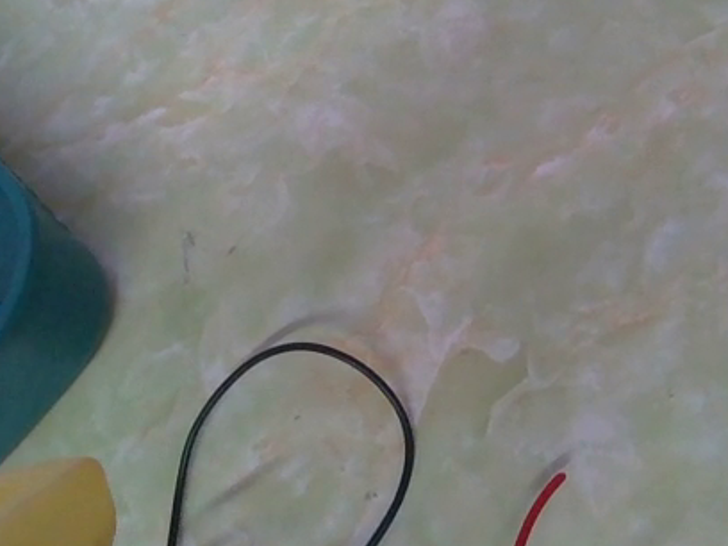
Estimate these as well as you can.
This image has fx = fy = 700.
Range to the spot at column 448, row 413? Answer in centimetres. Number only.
26

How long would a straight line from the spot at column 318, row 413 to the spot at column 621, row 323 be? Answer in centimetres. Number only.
12

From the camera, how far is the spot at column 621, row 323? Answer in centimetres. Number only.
25

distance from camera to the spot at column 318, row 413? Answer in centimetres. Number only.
28

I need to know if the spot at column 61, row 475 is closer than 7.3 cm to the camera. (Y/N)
N

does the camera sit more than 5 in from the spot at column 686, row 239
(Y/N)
Y

